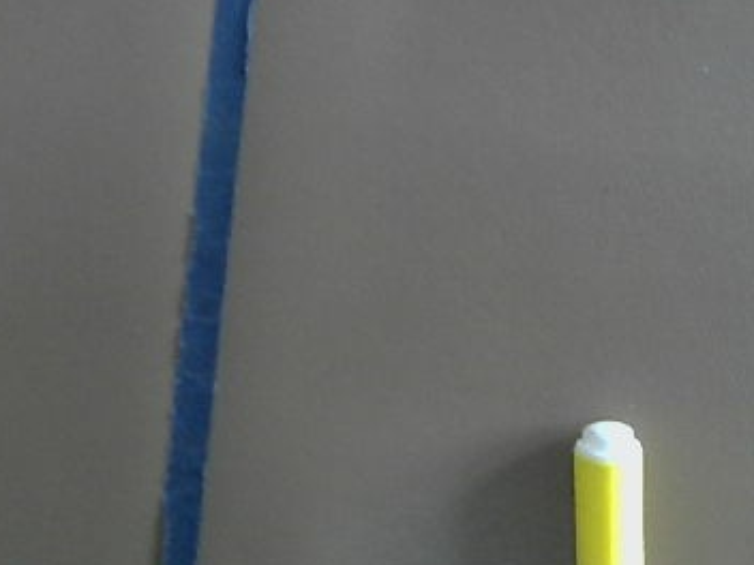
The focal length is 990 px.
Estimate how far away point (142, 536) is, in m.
0.248
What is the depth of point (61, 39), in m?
0.246
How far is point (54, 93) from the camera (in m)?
0.246
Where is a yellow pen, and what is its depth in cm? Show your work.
Position in the image: (607, 456)
Opposite edges: (578, 542), (644, 540)
Size in the image = sqrt((644 - 578)**2 + (542 - 540)**2) = 66 px
Real size ~ 1.6 cm
Distance from the camera = focal length * real size / size in the image = 990 * 1.6 / 66 = 24.0 cm
